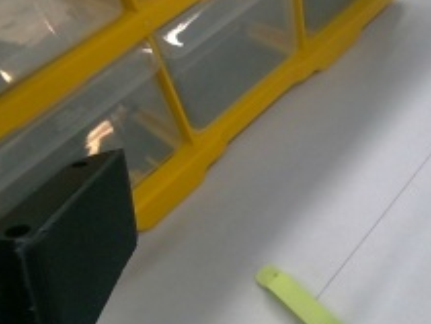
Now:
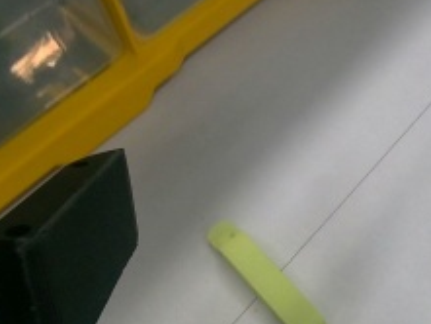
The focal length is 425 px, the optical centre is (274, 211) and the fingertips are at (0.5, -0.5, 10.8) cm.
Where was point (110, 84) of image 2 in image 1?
[174, 168]
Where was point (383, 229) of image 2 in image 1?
[393, 263]
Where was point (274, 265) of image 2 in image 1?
[310, 295]
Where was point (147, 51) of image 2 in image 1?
[201, 141]
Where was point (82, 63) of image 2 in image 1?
[153, 154]
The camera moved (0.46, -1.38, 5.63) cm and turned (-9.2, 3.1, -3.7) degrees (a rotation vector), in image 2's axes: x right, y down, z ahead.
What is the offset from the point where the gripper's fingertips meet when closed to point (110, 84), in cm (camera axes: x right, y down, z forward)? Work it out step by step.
Match in image 1: (174, 168)
Lens distortion: small
Without the rotation = (174, 168) rotated by (9.2, -3.1, 3.7) degrees = (151, 89)
Disparity in x = 151 - 110 = 41 px
Pixels from centre = 151 - 274 = -123 px
Depth = (focal length · move right - pixels from centre · move ahead) / disparity = (425 · 0.46 - (-123) · 5.63) / 41 = (195.5 - (-692.49)) / 41 = 887.99 / 41 = 21.7 cm
Right of the camera = (x - centre x) · depth / focal length = (110 - 274) · 21.7 / 425 = -8.4 cm
Down from the camera = (y - centre y) · depth / focal length = (84 - 211) · 21.7 / 425 = -6.5 cm
From the fingertips = (right, down, depth) - fingertips = (-8.4, -6.5, 21.7) - (0.5, -0.5, 10.8) = (-8.9, -6.0, 10.9) cm
If I closed now, would that point be between the fingertips? no
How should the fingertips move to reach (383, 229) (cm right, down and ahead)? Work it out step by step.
Match in image 1: (393, 263)
Lens distortion: small
Without the rotation = (393, 263) rotated by (9.2, -3.1, 3.7) degrees = (366, 201)
Disparity in y = 201 - 229 = -28 px
Pixels from centre = 201 - 211 = -10 px
Depth = (focal length · move down - pixels from centre · move ahead) / disparity = (425 · (-1.38) - (-10) · 5.63) / (-28) = (-586.5 - (-56.3)) / (-28) = -530.2 / (-28) = 18.9 cm
Right of the camera = (x - centre x) · depth / focal length = (383 - 274) · 18.9 / 425 = 4.8 cm
Down from the camera = (y - centre y) · depth / focal length = (229 - 211) · 18.9 / 425 = 0.8 cm
From the fingertips = (right, down, depth) - fingertips = (4.8, 0.8, 18.9) - (0.5, -0.5, 10.8) = (4.3, 1.3, 8.1) cm
If I closed now, would that point be between the fingertips? no
